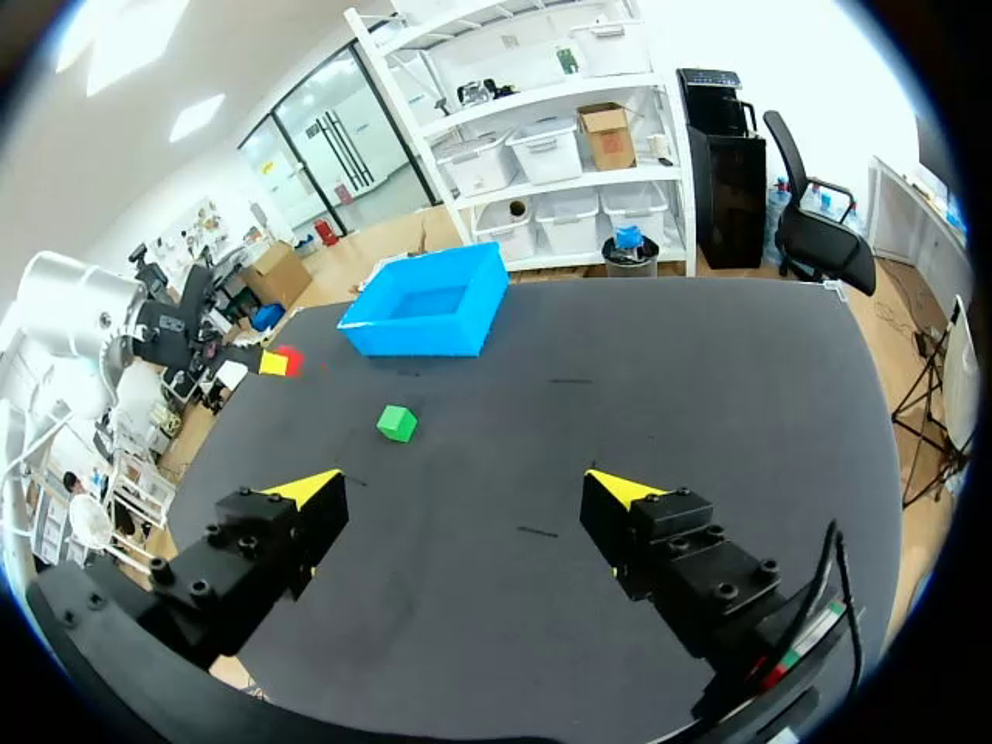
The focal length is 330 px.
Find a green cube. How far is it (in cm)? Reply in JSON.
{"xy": [397, 420], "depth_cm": 35.5}
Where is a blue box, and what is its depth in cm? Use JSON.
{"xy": [430, 304], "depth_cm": 54.1}
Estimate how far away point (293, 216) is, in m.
3.83
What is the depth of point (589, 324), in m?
0.38
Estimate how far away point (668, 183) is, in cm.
126.2
